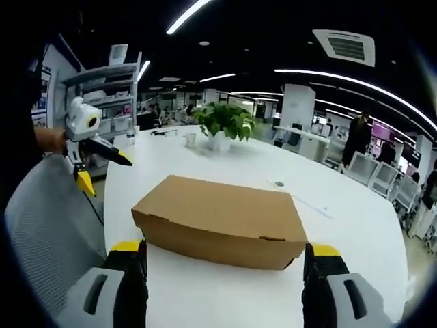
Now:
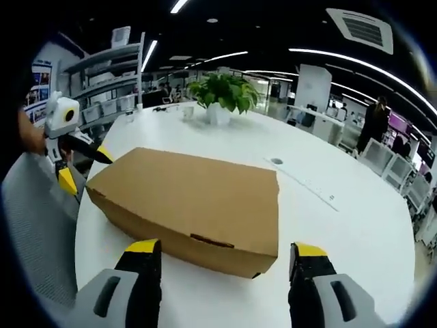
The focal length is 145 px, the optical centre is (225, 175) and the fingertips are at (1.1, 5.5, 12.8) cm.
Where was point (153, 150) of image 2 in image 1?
[185, 178]
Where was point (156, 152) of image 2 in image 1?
[189, 180]
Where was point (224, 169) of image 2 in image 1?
[247, 192]
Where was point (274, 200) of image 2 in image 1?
[293, 212]
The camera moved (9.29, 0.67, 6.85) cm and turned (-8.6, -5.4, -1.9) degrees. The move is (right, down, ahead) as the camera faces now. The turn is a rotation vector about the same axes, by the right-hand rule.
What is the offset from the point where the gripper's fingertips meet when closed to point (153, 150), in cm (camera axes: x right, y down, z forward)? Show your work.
Same point in image 1: (185, 178)
Lens distortion: too large to triangulate
Depth ≈ 26.4 cm
Right of the camera ≈ -14.5 cm
Down from the camera ≈ -5.1 cm
Offset = (right, down, depth) - fingertips = (-14.5, -5.1, 26.4) - (1.1, 5.5, 12.8) = (-15.6, -10.6, 13.6) cm
Would closing now pinch that exact spot? no
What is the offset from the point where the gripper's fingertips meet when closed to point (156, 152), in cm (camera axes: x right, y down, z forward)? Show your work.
Same point in image 1: (189, 180)
Lens distortion: too large to triangulate
Depth ≈ 25.5 cm
Right of the camera ≈ -13.2 cm
Down from the camera ≈ -4.4 cm
Offset = (right, down, depth) - fingertips = (-13.2, -4.4, 25.5) - (1.1, 5.5, 12.8) = (-14.3, -9.9, 12.7) cm
Would closing now pinch that exact spot? no
